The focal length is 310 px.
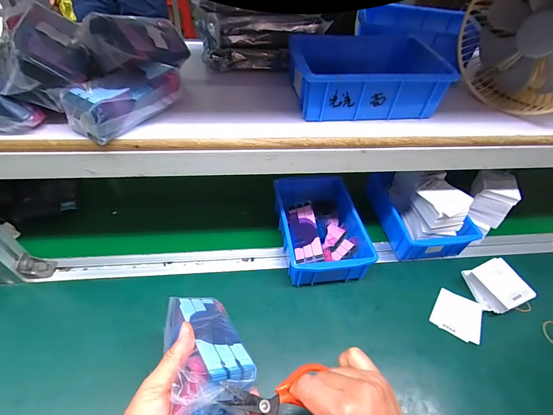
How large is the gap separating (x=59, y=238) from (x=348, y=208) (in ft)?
1.668

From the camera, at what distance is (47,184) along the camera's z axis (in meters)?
0.570

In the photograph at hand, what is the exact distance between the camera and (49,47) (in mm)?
320

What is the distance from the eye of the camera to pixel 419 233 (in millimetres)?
517

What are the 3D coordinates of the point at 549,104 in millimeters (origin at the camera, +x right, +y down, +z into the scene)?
(374, -141, 420)

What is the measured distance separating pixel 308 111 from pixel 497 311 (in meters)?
0.420

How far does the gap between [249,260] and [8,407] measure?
0.349m

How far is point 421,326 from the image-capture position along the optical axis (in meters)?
0.460

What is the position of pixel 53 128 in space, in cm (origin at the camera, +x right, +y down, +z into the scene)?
(-25.7, -9.2, 35.3)

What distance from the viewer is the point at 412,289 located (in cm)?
49.9

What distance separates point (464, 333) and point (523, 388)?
0.098 metres

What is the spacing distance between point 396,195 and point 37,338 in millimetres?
623

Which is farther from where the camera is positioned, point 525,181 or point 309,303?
point 525,181

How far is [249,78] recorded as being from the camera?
0.488 metres

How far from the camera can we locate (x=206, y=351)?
0.263 meters

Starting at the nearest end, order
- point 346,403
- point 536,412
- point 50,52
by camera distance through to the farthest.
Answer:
point 346,403 < point 50,52 < point 536,412

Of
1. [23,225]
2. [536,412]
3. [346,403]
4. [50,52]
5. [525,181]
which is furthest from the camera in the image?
[525,181]

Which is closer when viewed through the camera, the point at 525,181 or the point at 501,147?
the point at 501,147

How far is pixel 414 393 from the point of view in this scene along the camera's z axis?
400mm

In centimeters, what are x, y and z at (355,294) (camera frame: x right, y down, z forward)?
(12.7, 13.9, 48.8)

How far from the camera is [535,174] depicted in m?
0.862

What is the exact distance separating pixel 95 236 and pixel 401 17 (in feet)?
2.294

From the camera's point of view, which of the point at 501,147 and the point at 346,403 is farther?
the point at 501,147
